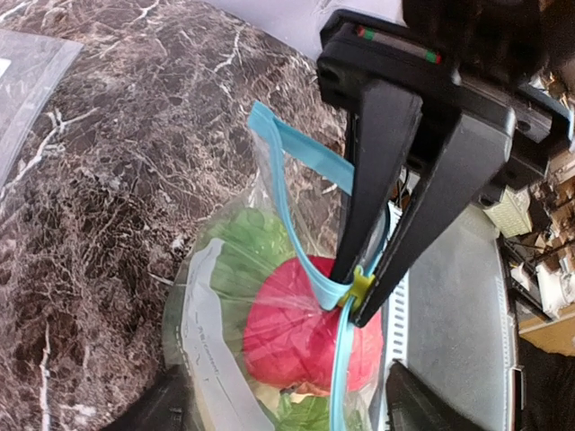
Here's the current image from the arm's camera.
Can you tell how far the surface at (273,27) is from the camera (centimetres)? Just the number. 54.0
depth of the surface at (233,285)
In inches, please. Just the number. 5.6
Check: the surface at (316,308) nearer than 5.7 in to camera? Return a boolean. true
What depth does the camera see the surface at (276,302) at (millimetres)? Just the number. 125
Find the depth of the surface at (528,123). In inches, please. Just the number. 3.1
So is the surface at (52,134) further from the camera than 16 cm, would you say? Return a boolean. true
